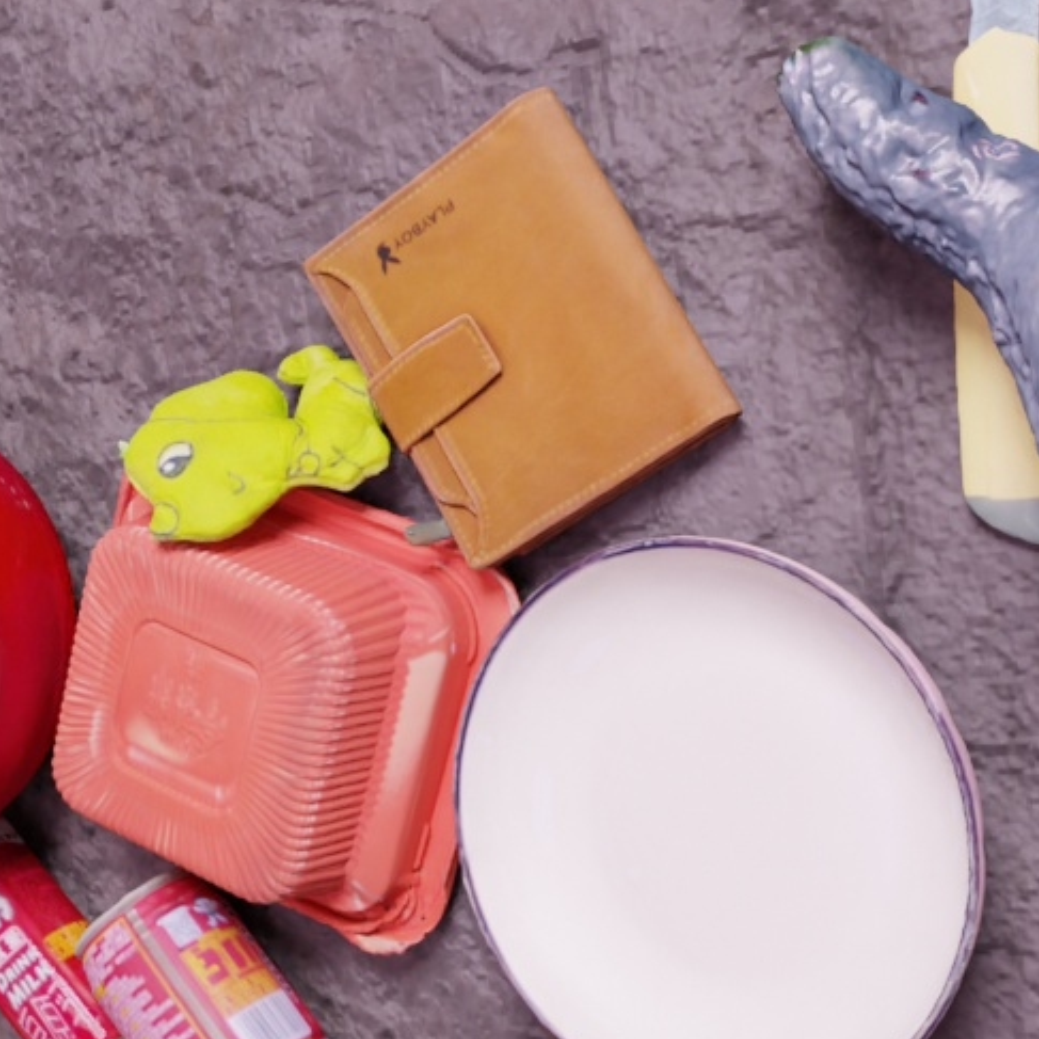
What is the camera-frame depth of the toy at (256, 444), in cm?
71.3
